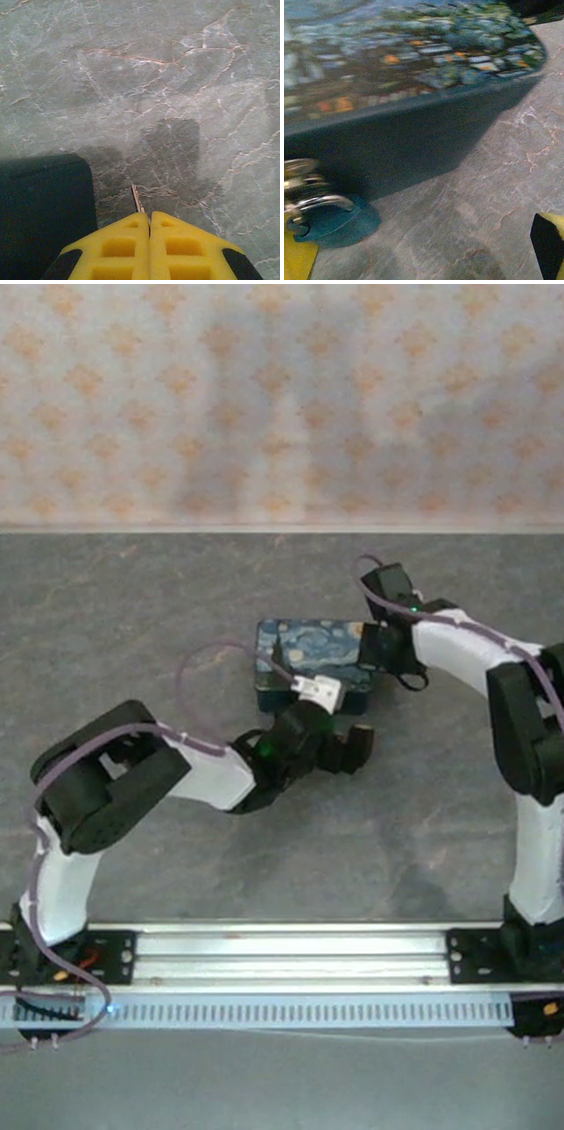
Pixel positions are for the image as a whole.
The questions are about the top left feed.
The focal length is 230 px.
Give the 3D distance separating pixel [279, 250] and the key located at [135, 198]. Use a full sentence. Pixel [279, 250] and the key located at [135, 198] are 7.5 cm apart.
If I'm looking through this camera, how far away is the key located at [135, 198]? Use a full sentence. From the lens, the key located at [135, 198] is about 11.5 cm away.
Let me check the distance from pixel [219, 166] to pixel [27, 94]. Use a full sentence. The distance separating pixel [219, 166] and pixel [27, 94] is roughly 10.7 cm.
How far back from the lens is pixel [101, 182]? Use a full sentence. The distance between the lens and pixel [101, 182] is 11.9 cm.
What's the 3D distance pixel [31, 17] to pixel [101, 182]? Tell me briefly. Straight-line distance, pixel [31, 17] to pixel [101, 182]: 9.6 cm.
